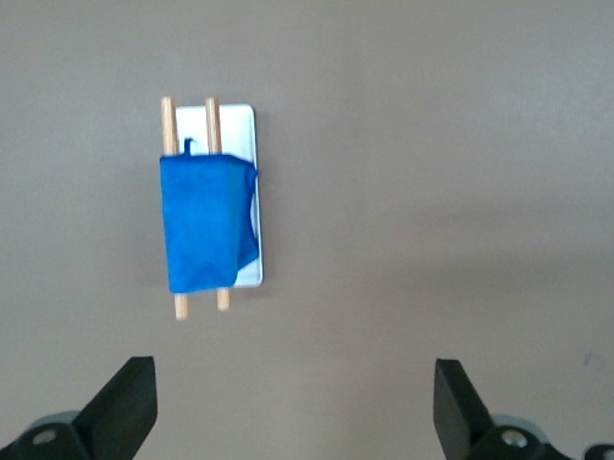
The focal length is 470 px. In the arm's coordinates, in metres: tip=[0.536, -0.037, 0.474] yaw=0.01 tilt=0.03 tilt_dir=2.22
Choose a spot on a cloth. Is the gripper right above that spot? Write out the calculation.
Cloth: pixel (208, 190)
Where the gripper would land: (324, 233)
Offset right in the image ≈ -0.121 m
Offset up in the image ≈ 0.062 m
Image right, in the arm's axes = (cos(yaw), sin(yaw)) = (cos(0.01), sin(0.01)) = (1.000, 0.010)
Image up, in the arm's axes = (-sin(yaw), cos(yaw)) = (-0.010, 1.000)
Move = offset right * image right + offset up * image up = -0.121 * (1.000, 0.010) + 0.062 * (-0.010, 1.000) = (-0.122, 0.061) m
New position = tip + move = (0.536, -0.037) + (-0.122, 0.061) = (0.414, 0.024) m
Length of the move = sqrt((-0.122)^2 + 0.061^2) = 0.136 m
Lined up (within 0.02 m)? 0.136 >= 0.02, so no
